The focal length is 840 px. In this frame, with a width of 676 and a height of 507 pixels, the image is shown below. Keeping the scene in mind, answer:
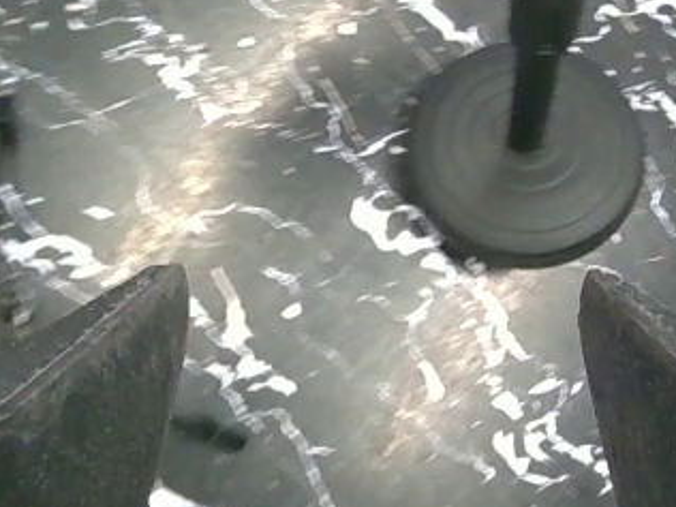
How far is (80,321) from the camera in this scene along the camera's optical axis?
0.380 ft

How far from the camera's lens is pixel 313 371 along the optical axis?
0.385m

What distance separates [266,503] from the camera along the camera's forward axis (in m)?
0.378

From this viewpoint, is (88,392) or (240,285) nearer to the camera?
(88,392)

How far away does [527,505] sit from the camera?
0.396 m

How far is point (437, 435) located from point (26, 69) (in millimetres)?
248

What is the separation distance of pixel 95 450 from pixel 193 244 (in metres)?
0.276

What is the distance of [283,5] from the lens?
15.52 inches

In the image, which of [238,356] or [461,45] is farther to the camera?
[461,45]

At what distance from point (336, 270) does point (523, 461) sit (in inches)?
4.94

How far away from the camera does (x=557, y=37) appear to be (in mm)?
272

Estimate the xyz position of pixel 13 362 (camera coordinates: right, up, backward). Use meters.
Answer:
(-0.038, -0.013, -0.101)

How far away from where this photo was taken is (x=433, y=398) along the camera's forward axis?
1.288ft

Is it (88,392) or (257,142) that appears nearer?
(88,392)

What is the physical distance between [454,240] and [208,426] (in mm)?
138

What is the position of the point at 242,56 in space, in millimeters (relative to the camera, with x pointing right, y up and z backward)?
(-44, 92, -390)

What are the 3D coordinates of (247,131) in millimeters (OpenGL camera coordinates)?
(-41, 57, -388)

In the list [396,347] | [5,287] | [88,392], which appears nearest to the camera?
[88,392]

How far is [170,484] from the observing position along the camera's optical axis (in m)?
0.373

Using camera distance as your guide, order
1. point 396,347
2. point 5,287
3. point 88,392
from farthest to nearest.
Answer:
point 396,347
point 5,287
point 88,392

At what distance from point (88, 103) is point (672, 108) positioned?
0.950 feet

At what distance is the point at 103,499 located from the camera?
0.370 feet

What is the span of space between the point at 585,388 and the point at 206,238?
19.4 centimetres
